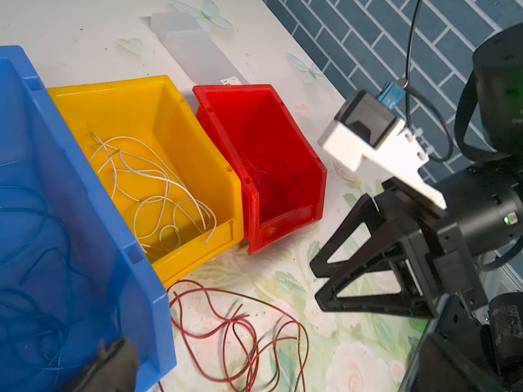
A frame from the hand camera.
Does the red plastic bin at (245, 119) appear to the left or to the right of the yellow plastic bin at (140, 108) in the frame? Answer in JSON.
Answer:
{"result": "right"}
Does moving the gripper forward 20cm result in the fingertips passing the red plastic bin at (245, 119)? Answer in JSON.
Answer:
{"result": false}
